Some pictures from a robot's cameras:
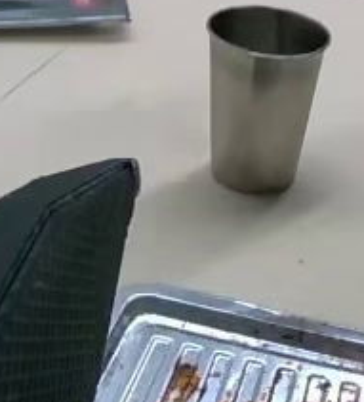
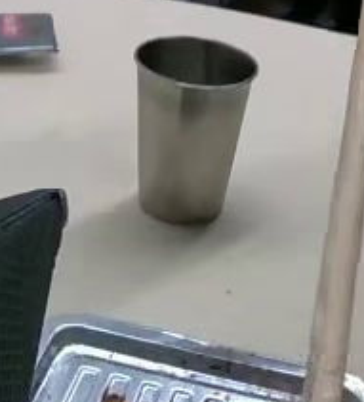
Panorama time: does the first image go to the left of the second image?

yes

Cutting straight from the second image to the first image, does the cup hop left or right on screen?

right

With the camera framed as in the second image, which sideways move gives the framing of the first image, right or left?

left

